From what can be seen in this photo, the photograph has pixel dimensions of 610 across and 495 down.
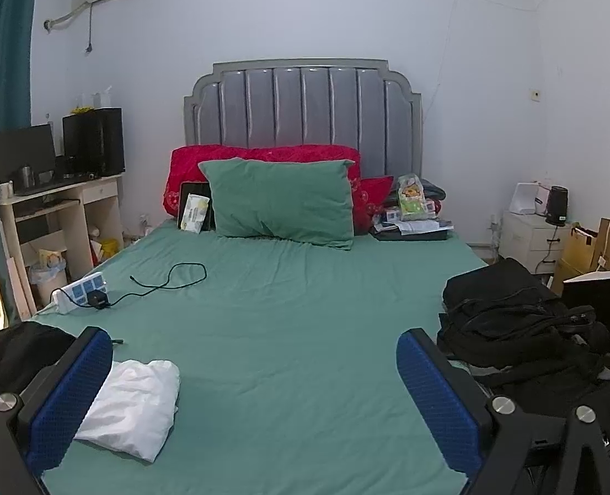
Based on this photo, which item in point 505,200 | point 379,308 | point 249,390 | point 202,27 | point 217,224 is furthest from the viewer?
point 505,200

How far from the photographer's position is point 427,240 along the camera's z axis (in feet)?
4.84

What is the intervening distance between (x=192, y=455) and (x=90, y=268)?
6.022ft

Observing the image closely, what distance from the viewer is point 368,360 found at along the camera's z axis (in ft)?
2.34

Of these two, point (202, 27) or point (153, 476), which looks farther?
point (202, 27)

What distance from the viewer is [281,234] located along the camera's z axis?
4.835 ft

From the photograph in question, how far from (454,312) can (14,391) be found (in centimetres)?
96.2

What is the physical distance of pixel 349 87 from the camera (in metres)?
1.87

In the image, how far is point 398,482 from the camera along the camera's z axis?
414 mm

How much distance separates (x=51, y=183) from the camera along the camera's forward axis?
1.54 meters

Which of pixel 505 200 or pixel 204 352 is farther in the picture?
pixel 505 200

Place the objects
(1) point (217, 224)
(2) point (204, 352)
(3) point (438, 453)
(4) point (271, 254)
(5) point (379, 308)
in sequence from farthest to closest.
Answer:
(1) point (217, 224) > (4) point (271, 254) > (5) point (379, 308) > (2) point (204, 352) > (3) point (438, 453)

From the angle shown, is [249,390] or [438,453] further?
[249,390]

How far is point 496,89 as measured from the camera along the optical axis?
187.9 centimetres

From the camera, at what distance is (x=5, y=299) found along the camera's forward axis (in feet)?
4.16

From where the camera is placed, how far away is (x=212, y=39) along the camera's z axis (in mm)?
1817

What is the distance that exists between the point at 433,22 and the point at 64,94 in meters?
2.65

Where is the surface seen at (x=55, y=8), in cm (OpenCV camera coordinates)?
(-176.3, -178.3, 151.8)

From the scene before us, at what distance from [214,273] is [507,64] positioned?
2.31 metres

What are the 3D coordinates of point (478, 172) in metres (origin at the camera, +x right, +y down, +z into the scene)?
(1.205, -0.493, 2.080)

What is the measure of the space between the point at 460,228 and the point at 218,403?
6.925 feet

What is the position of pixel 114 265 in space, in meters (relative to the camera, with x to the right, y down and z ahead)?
(-0.718, 0.076, 1.151)

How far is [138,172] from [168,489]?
2153 mm
